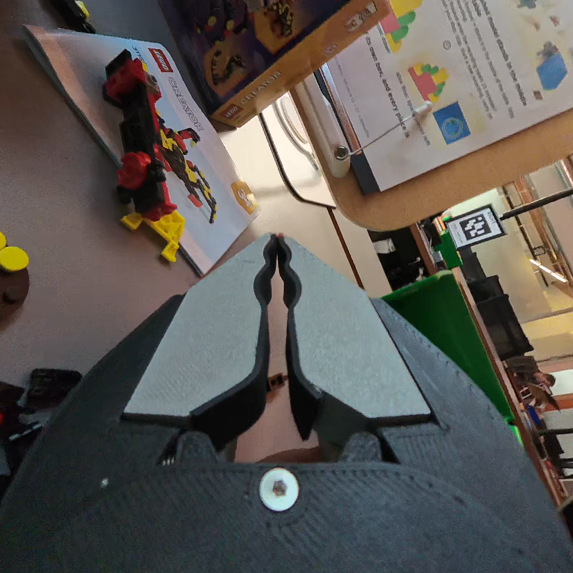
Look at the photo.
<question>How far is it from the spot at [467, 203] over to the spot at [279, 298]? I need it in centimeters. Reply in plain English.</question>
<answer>Taking depth into account, the spot at [467, 203] and the spot at [279, 298] are 548.7 cm apart.</answer>
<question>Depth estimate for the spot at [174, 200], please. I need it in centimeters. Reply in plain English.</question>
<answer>The distance between the lens and the spot at [174, 200] is 17.7 cm.</answer>
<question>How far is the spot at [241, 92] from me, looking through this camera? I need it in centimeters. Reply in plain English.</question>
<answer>The camera is separated from the spot at [241, 92] by 22.6 cm.</answer>
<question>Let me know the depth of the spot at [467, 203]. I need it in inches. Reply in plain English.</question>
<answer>The z-distance from the camera to the spot at [467, 203] is 191.1 in.</answer>
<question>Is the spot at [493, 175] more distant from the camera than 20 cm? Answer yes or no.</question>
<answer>Yes.</answer>
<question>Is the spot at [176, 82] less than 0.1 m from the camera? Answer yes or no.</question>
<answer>No.</answer>
